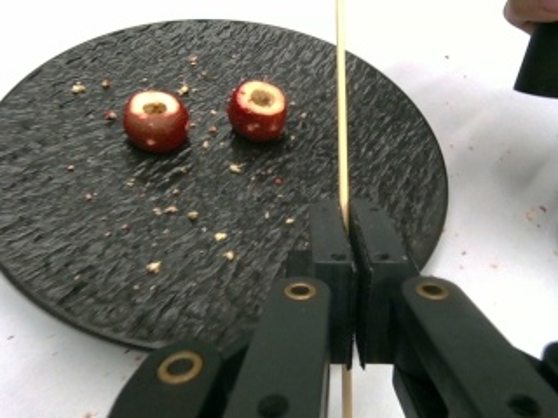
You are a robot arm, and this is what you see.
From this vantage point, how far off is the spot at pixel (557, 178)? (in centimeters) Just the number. 21.9
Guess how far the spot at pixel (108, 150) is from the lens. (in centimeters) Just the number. 18.2
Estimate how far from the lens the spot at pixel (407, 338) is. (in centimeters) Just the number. 6.3
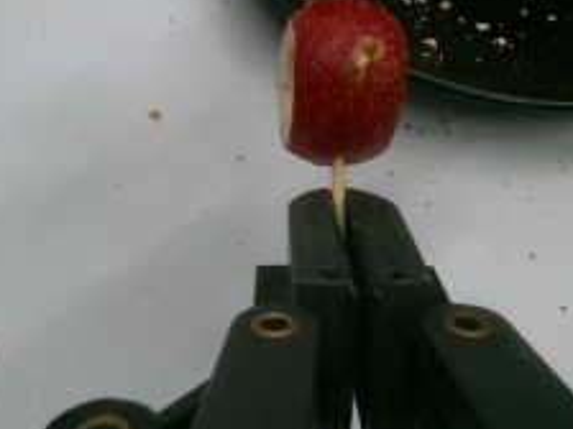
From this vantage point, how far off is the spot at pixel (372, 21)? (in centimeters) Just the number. 8.8
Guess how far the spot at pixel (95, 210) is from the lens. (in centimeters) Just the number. 15.7
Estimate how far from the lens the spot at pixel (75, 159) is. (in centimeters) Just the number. 16.5
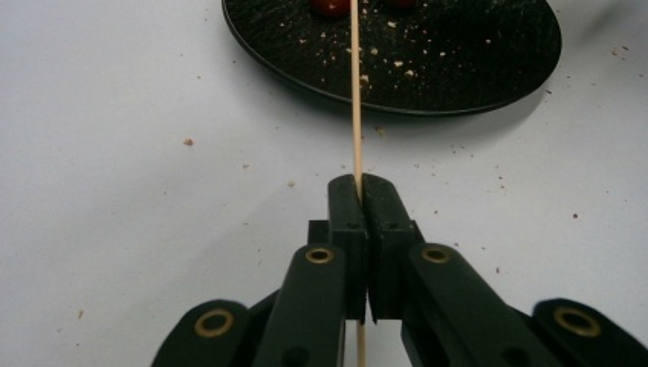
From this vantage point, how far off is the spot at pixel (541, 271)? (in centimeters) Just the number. 14.0
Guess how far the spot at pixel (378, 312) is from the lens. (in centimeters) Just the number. 7.8
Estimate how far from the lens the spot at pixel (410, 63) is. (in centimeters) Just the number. 19.3
